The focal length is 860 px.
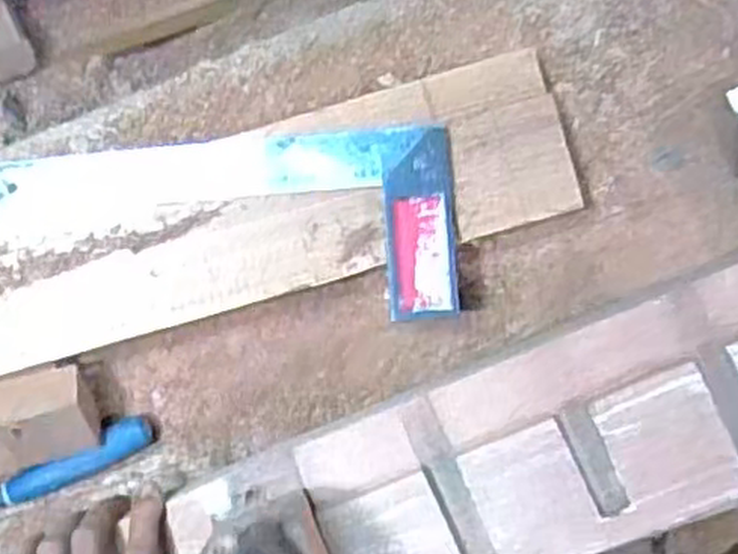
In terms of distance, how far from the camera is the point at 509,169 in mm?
558

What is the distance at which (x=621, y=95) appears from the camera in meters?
0.608

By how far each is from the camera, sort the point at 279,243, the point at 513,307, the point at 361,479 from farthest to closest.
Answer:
the point at 513,307
the point at 279,243
the point at 361,479

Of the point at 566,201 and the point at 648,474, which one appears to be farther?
the point at 566,201

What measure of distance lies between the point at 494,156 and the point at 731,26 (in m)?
0.194

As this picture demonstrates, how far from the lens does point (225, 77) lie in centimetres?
59.8

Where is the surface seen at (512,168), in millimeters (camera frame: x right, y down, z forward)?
(88, -68, 558)

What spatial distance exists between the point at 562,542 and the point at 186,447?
0.254 meters

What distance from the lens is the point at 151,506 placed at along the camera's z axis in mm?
484

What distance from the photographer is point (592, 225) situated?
1.994ft

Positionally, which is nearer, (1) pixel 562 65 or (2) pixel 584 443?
(2) pixel 584 443

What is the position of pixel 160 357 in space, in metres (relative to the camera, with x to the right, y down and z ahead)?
(-0.147, 0.057, 0.593)

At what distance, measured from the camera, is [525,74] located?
1.866 ft

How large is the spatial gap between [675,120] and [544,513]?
0.286m

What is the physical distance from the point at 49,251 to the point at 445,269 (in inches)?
10.05

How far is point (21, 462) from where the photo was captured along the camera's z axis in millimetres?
553

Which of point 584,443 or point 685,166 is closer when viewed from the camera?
point 584,443

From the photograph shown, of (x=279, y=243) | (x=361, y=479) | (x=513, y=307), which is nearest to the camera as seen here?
(x=361, y=479)

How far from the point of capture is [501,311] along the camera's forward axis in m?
0.607

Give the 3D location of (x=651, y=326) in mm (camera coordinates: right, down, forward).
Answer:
(151, 27, 498)

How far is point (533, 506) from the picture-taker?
1.594ft

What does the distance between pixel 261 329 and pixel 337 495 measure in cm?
15.0

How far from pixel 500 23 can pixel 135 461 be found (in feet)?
1.288
